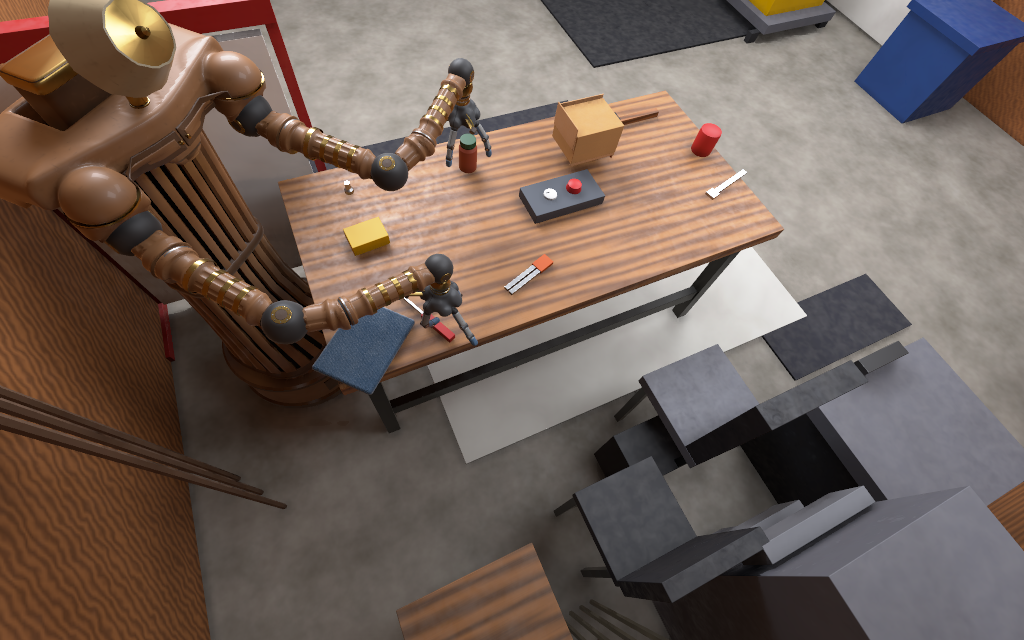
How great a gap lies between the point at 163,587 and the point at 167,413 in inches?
30.64

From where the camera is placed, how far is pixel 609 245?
1900 millimetres

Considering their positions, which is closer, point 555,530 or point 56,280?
point 56,280

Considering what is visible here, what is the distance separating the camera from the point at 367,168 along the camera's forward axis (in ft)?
4.516

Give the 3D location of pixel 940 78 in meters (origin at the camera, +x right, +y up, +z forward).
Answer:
(3.200, 1.804, 3.531)

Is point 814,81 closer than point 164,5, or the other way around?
point 164,5

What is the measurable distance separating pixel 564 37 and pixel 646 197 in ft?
8.840

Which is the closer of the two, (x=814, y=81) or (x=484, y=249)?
(x=484, y=249)

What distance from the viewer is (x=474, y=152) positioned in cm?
192.4

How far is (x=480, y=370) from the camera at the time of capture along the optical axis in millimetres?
2185

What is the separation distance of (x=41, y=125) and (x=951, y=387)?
3.075 m

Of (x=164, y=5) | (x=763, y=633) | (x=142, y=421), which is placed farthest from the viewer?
(x=142, y=421)

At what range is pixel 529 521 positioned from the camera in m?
2.178

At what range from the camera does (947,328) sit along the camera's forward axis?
114.94 inches

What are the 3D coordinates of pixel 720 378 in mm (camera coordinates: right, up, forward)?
(887, -249, 2011)

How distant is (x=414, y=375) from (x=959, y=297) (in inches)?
136.50

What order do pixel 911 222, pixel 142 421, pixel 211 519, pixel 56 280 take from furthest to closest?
pixel 911 222 → pixel 211 519 → pixel 142 421 → pixel 56 280

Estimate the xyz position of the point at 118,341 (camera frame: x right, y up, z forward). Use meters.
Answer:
(-1.635, -0.089, 1.965)

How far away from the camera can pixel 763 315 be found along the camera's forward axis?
2.815m

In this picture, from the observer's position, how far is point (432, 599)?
4.038 ft

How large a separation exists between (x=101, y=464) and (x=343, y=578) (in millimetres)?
994

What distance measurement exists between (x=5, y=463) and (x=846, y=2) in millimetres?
6519

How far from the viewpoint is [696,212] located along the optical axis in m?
2.029
